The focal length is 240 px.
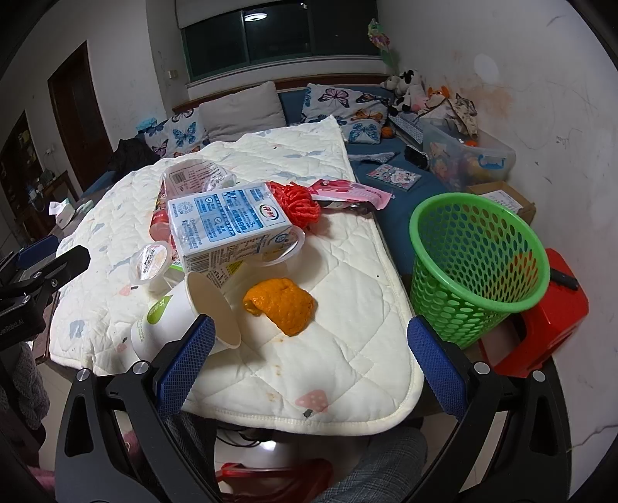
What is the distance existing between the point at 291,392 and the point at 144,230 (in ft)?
1.267

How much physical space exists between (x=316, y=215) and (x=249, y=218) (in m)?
0.084

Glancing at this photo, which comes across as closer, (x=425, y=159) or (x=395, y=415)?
(x=395, y=415)

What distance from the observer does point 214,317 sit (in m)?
0.169

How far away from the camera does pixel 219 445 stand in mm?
575

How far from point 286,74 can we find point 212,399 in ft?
8.209

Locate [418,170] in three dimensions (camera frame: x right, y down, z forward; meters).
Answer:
(0.523, -0.385, 1.031)

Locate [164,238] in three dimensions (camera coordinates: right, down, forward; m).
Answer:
(-0.212, -0.017, 0.298)

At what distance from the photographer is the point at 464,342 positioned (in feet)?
1.132

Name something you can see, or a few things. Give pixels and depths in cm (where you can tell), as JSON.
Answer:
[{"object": "green basket", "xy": [475, 267], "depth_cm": 45.2}, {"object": "red mesh net", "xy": [297, 201]}, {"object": "paper cup", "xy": [185, 317], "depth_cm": 14.5}, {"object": "orange peel", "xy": [284, 306], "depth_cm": 20.1}, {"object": "red stool", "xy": [549, 333]}]

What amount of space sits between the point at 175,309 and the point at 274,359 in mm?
92

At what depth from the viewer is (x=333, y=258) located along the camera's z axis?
26.7 centimetres

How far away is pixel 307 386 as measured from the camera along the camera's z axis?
17.0 cm

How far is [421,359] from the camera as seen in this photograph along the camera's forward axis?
8.9 cm

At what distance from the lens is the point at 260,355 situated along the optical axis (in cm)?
19.1

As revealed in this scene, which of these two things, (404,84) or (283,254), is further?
(404,84)

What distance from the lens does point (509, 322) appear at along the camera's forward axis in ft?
1.708

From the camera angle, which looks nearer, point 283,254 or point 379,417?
point 379,417
